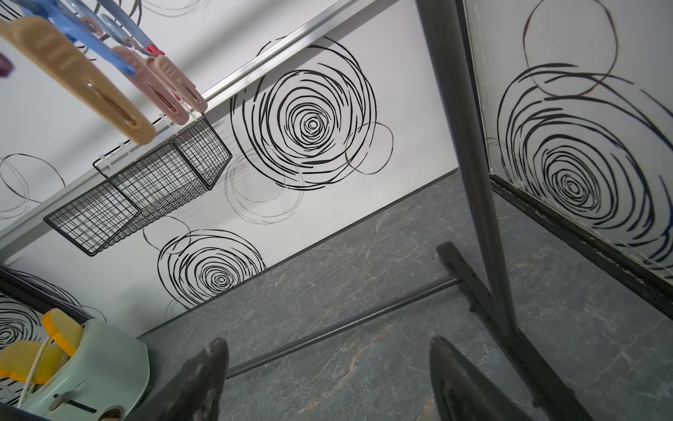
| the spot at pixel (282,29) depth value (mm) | 438 |
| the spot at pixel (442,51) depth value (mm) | 127 |
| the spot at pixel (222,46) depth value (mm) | 439 |
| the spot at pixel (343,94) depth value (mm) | 515 |
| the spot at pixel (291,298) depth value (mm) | 526 |
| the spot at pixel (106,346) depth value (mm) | 523 |
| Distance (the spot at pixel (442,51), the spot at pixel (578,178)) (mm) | 374 |
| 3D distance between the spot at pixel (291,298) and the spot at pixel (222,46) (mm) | 491 |
